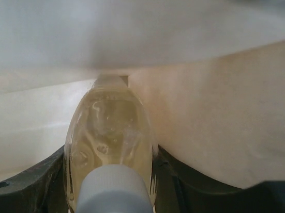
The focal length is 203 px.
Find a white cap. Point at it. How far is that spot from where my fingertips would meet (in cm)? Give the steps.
Where the fingertips would meet: at (114, 139), depth ≈ 14.9 cm
White cap: at (115, 200), depth ≈ 7.5 cm
Ahead = object depth − fingertip depth = 7.5 − 14.9 = -7.4 cm
Right of the fingertips ≈ 0.2 cm
Down from the fingertips ≈ 1.3 cm
Distance = √(ahead² + right² + down²) = √((-7.4)² + 0.2² + 1.3²) = 7.5 cm
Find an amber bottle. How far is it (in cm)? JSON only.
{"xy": [109, 136], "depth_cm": 11.3}
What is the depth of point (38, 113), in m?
0.24
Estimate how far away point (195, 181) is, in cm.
7.3
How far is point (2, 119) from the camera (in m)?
0.23
